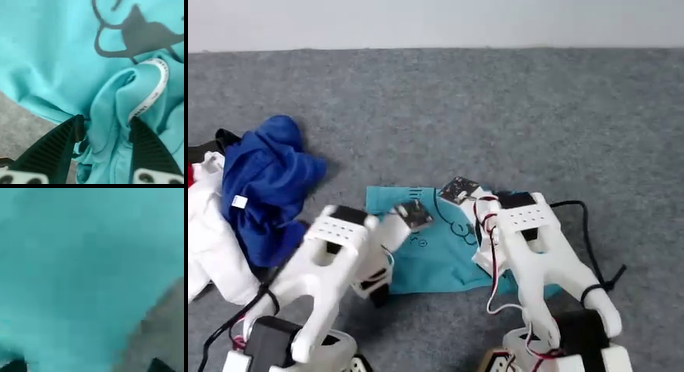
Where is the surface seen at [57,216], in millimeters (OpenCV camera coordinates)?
(-9, -16, 106)

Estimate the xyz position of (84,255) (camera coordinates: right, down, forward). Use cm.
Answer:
(-0.2, -0.7, 11.2)

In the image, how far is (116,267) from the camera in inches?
4.56

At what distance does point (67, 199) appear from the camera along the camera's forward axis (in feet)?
0.342

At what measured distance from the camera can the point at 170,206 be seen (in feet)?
0.364

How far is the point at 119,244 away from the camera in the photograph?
0.113 m

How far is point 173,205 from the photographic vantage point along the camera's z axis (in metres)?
0.111

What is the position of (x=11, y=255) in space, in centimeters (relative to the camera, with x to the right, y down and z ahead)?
(-2.1, -0.6, 10.8)

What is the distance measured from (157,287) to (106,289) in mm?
15

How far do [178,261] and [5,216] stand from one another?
5.0 centimetres

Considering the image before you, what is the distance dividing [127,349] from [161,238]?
3.7cm

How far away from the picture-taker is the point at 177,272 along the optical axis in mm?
120

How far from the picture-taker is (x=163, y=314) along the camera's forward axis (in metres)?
0.126

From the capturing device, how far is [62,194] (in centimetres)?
10.4

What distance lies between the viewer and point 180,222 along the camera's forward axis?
11.3 centimetres

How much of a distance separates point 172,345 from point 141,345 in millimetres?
10
